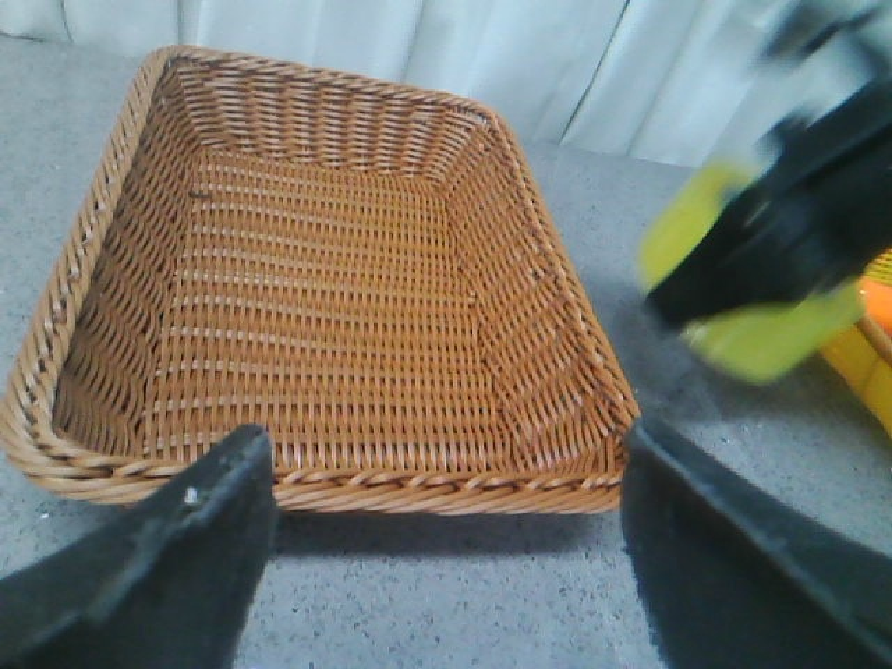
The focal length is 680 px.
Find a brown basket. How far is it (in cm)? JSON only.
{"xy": [314, 254], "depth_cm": 41.1}
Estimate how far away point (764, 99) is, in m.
0.67
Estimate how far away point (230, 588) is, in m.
0.09
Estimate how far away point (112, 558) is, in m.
0.07
